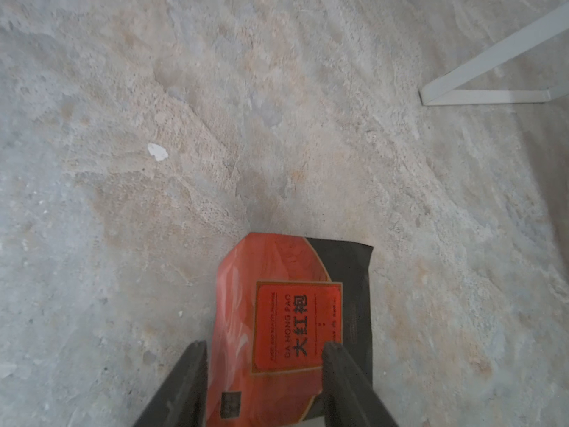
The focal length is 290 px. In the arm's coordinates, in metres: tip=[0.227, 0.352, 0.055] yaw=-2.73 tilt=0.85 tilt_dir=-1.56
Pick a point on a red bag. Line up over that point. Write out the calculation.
Red bag: pixel (279, 314)
Where the gripper would land: (250, 347)
Offset right in the picture ≈ 0.012 m
Offset up in the picture ≈ 0.010 m
Picture right, in the arm's axes = (cos(yaw), sin(yaw)) = (cos(-2.73), sin(-2.73)) = (-0.916, -0.400)
Picture up, in the arm's axes = (-sin(yaw), cos(yaw)) = (0.400, -0.916)
Move = offset right · picture right + offset up · picture up = 0.012 · (-0.916, -0.400) + 0.010 · (0.400, -0.916) = (-0.007, -0.014) m
New position = tip + move = (0.227, 0.352) + (-0.007, -0.014) = (0.220, 0.338) m
Distance to move = √((-0.007)² + (-0.014)²) = 0.016 m
Already lined up (within 0.02 m)? 0.016 < 0.02, so yes
